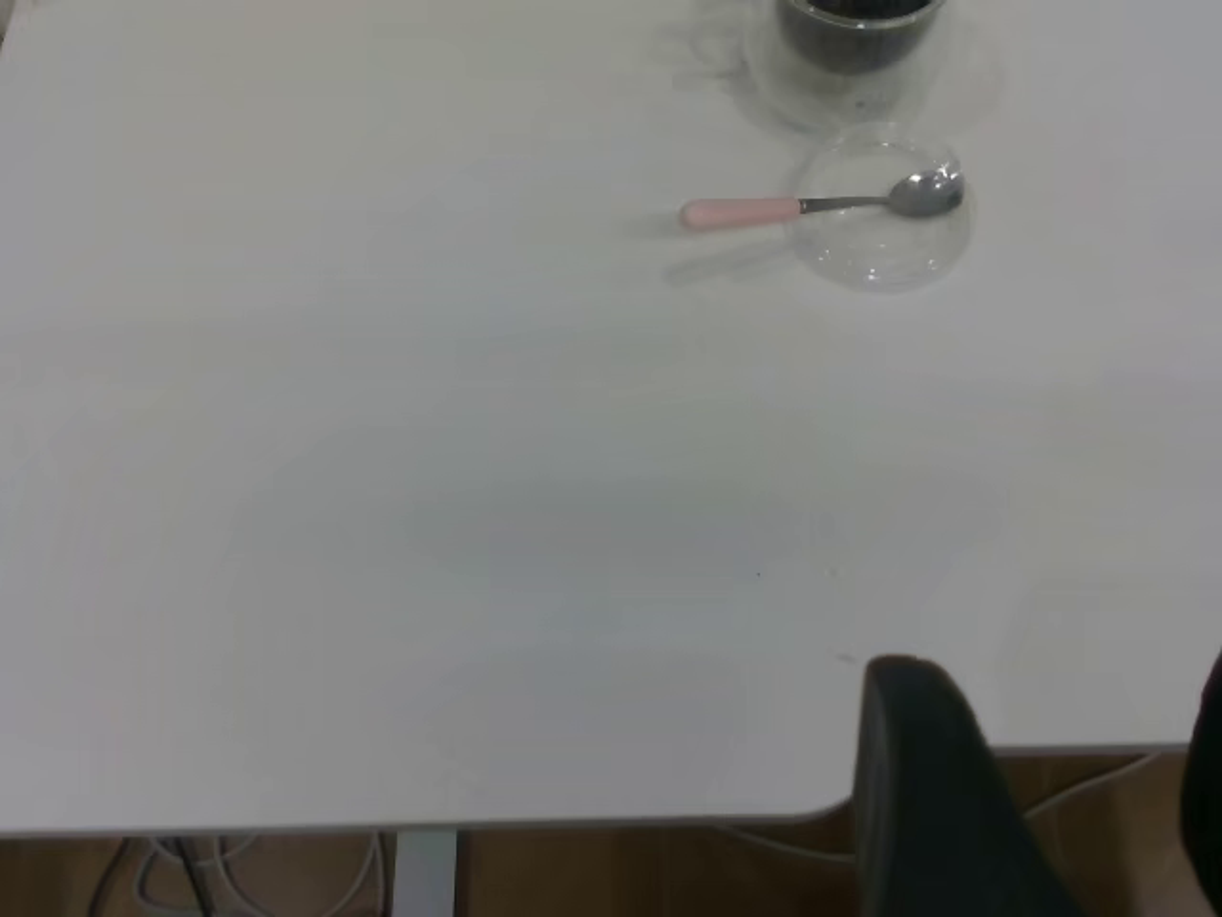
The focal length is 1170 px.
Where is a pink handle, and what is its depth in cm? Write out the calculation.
Pixel: (701, 214)
Edges: (680, 217), (798, 205)
Span in the image = sqrt((798 - 680)^2 + (217 - 205)^2) = 119 px
True span ≈ 5.7 cm
Distance from the camera = focal length * true span / span in the image = 1170 * 5.7 / 119 = 56.0 cm
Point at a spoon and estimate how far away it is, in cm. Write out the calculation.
Pixel: (930, 191)
Edges: (685, 226), (963, 188)
Span in the image = sqrt((963 - 685)^2 + (226 - 188)^2) = 281 px
True span ≈ 13.4 cm
Distance from the camera = focal length * true span / span in the image = 1170 * 13.4 / 281 = 55.8 cm
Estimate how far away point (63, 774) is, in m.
0.455
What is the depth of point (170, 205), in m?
0.568
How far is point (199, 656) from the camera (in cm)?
47.5
